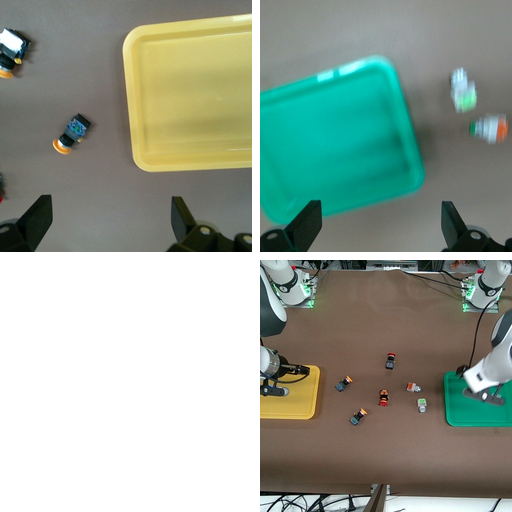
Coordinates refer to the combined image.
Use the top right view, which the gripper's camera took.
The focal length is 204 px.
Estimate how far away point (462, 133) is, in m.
0.40
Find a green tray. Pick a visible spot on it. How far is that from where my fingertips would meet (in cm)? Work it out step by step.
Where the fingertips would meet: pixel (382, 205), depth ≈ 16.4 cm
Green tray: pixel (324, 142), depth ≈ 39.6 cm
Ahead = object depth − fingertip depth = 39.6 − 16.4 = 23.2 cm
Right of the fingertips ≈ -12.6 cm
Down from the fingertips ≈ -3.4 cm
Total distance = √(ahead² + right² + down²) = √(23.2² + (-12.6)² + (-3.4)²) = 26.6 cm
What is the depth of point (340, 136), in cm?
39.4
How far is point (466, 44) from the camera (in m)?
0.36
